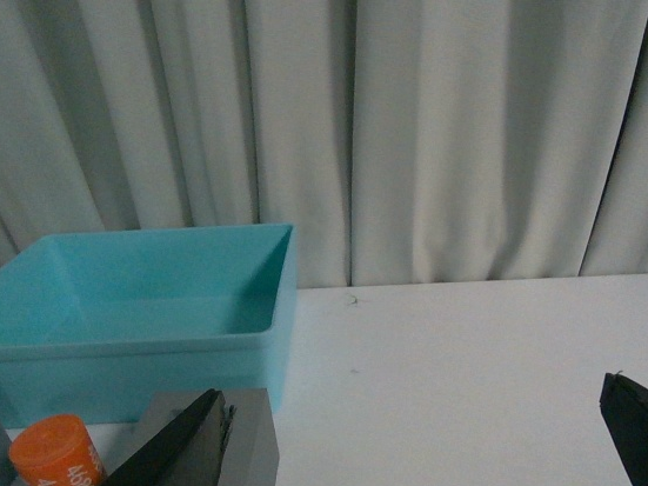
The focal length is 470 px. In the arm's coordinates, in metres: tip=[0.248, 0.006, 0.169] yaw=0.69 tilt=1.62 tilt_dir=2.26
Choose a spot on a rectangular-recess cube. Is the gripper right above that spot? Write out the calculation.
Rectangular-recess cube: pixel (242, 477)
Spot straight below the gripper: below the image
Error right in the image ≈ -0.086 m
Error up in the image ≈ 0.128 m
Image right, in the arm's axes = (cos(yaw), sin(yaw)) = (cos(0.69), sin(0.69)) = (0.771, 0.637)
Image up, in the arm's axes = (-sin(yaw), cos(yaw)) = (-0.637, 0.771)
Move = error right × image right + error up × image up = -0.086 × (0.771, 0.637) + 0.128 × (-0.637, 0.771) = (-0.148, 0.044) m
Target = tip + move = (0.248, 0.006) + (-0.148, 0.044) = (0.100, 0.050) m
Distance to move = √((-0.148)² + 0.044²) = 0.154 m
Lined up (within 0.02 m)? 0.154 ≥ 0.02, so no
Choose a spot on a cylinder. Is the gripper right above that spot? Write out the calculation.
Cylinder: pixel (58, 465)
Spot straight below the gripper: below the image
Error right in the image ≈ -0.219 m
Error up in the image ≈ 0.147 m
Image right, in the arm's axes = (cos(yaw), sin(yaw)) = (cos(0.69), sin(0.69)) = (0.771, 0.637)
Image up, in the arm's axes = (-sin(yaw), cos(yaw)) = (-0.637, 0.771)
Move = error right × image right + error up × image up = -0.219 × (0.771, 0.637) + 0.147 × (-0.637, 0.771) = (-0.262, -0.026) m
Target = tip + move = (0.248, 0.006) + (-0.262, -0.026) = (-0.014, -0.020) m
Distance to move = √((-0.262)² + (-0.026)²) = 0.263 m
Lined up (within 0.02 m)? 0.263 ≥ 0.02, so no
